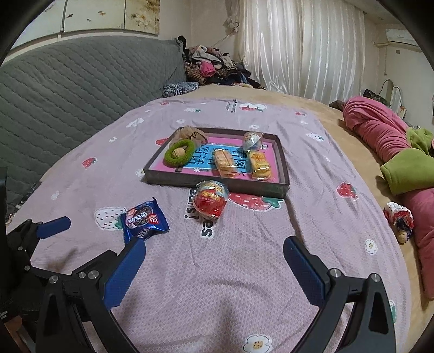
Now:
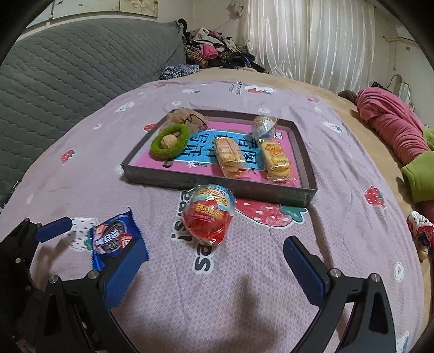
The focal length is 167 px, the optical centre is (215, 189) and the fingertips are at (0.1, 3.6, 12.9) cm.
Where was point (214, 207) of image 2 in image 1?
[214, 193]
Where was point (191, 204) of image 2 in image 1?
[199, 192]
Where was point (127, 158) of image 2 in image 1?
[147, 165]
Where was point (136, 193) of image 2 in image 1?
[155, 190]
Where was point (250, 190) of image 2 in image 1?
[240, 186]
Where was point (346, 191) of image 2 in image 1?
[318, 186]
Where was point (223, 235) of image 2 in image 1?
[220, 212]
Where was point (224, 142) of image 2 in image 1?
[220, 153]
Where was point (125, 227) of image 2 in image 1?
[152, 209]
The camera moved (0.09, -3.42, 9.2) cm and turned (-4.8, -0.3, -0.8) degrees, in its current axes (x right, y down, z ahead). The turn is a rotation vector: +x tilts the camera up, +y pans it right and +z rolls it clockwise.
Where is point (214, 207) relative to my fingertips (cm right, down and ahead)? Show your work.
Same point in image 1: (214, 193)
Lens distortion: small
Without the rotation = (214, 193) rotated by (4.8, 0.3, 0.8) degrees = (215, 179)
Shift in y = 179 - 207 = -28 px
Pixels from centre = 179 - 189 = -10 px
Depth = (focal length · move down - pixels from centre · move ahead) / shift = (167 · (-3.42) - (-10) · 9.2) / (-28) = (-571.14 - (-92)) / (-28) = -479.14 / (-28) = 17.1 cm
Right of the camera = (x - centre x) · depth / focal length = (214 - 215) · 17.1 / 167 = -0.1 cm
Down from the camera = (y - centre y) · depth / focal length = (207 - 189) · 17.1 / 167 = 1.8 cm
Offset = (right, down, depth) - fingertips = (-0.1, 1.8, 17.1) - (0.1, 3.6, 12.9) = (-0.2, -1.8, 4.2) cm
Between the fingers? no
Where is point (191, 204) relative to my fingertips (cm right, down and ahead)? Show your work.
Same point in image 1: (199, 192)
Lens distortion: small
Without the rotation = (199, 192) rotated by (4.8, 0.3, 0.8) degrees = (200, 178)
Shift in y = 178 - 204 = -26 px
Pixels from centre = 178 - 189 = -11 px
Depth = (focal length · move down - pixels from centre · move ahead) / shift = (167 · (-3.42) - (-11) · 9.2) / (-26) = (-571.14 - (-101.2)) / (-26) = -469.94 / (-26) = 18.1 cm
Right of the camera = (x - centre x) · depth / focal length = (191 - 215) · 18.1 / 167 = -2.6 cm
Down from the camera = (y - centre y) · depth / focal length = (204 - 189) · 18.1 / 167 = 1.6 cm
Offset = (right, down, depth) - fingertips = (-2.6, 1.6, 18.1) - (0.1, 3.6, 12.9) = (-2.7, -2.0, 5.2) cm
Between the fingers? no
